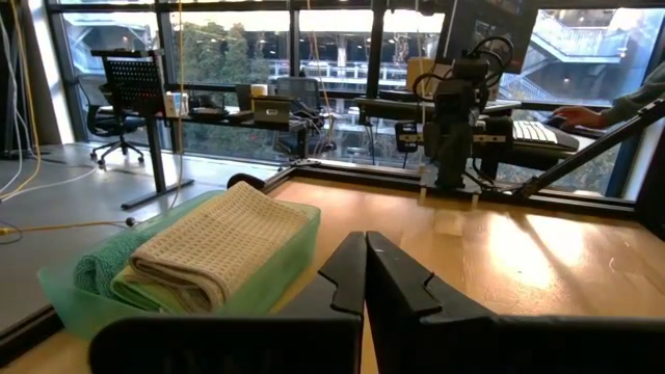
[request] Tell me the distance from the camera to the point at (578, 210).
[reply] I'd estimate 0.67 metres.
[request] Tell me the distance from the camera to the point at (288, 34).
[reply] I'd estimate 2.82 metres.
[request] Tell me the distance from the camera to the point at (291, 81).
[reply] I'd estimate 2.55 metres.
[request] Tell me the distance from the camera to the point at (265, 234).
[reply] I'd estimate 0.36 metres.
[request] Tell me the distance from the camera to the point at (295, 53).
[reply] I'd estimate 2.83 metres.
